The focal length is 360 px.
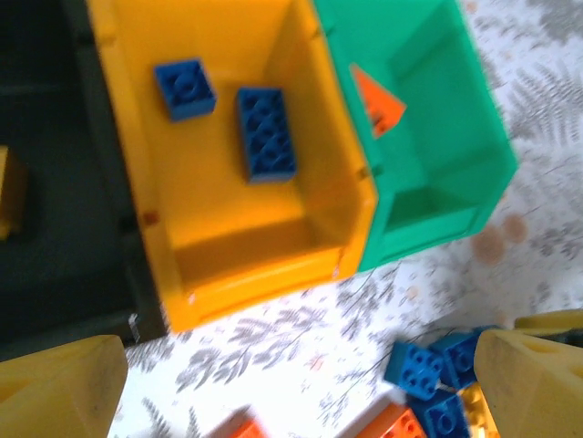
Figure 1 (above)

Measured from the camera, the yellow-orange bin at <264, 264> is 8 inches away.
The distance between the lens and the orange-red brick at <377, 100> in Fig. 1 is 11 inches.
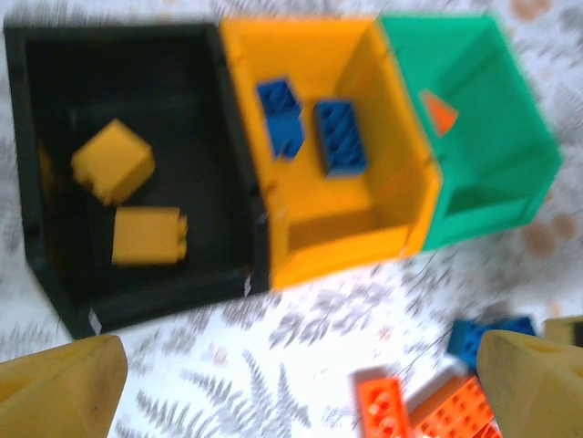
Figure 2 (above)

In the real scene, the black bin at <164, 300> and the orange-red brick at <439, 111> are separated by 11 inches, point to point.
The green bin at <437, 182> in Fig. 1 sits 12 inches from the camera.
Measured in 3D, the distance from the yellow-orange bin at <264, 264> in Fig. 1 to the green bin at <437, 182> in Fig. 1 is 7 inches.
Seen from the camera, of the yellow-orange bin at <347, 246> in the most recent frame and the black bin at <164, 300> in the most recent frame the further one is the yellow-orange bin.
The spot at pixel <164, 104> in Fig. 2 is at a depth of 11 inches.
